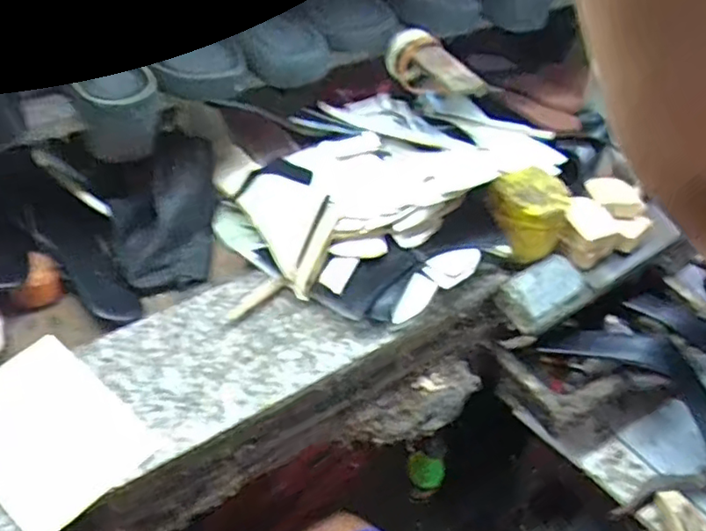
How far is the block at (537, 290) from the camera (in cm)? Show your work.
Opposite edges: (508, 320), (578, 270)
Physical span ~ 10.0 cm
Apparent span = sqrt((578 - 508)**2 + (320 - 270)**2) = 86 px
Focal length ~ 630 px
Distance from the camera = focal length * physical span / apparent span = 630 * 10.0 / 86 = 73.3 cm
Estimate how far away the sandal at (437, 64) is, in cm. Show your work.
Opposite edges: (403, 30), (478, 96)
Physical span ~ 11.0 cm
Apparent span = sqrt((478 - 403)**2 + (96 - 30)**2) = 100 px
Distance from the camera = focal length * physical span / apparent span = 630 * 11.0 / 100 = 69.3 cm
